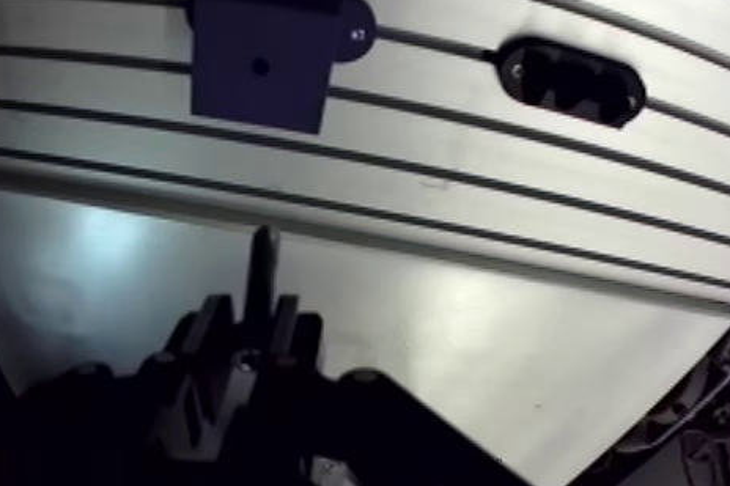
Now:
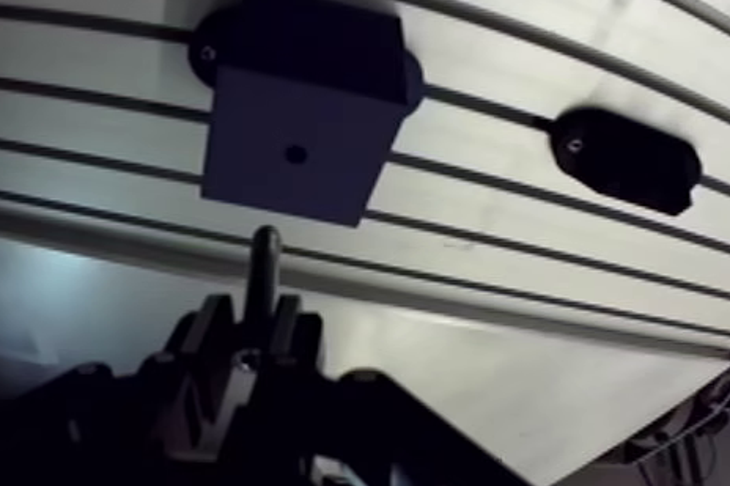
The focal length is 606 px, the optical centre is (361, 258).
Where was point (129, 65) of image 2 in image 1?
[143, 29]
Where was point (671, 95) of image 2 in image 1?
[600, 19]
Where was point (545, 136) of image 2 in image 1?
[491, 66]
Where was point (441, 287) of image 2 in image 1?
[428, 232]
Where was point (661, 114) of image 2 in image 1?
[595, 38]
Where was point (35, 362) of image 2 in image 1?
[71, 333]
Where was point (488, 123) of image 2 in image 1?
[439, 58]
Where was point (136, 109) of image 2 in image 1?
[150, 68]
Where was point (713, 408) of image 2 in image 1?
[726, 371]
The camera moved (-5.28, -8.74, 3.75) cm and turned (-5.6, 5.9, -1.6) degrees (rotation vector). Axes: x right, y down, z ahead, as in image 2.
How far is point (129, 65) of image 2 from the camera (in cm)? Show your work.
In image 1: (143, 29)
Lens distortion: too large to triangulate
Estimated depth ≈ 28.9 cm
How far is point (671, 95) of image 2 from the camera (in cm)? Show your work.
In image 1: (600, 19)
Lens distortion: too large to triangulate
Estimated depth ≈ 29.7 cm
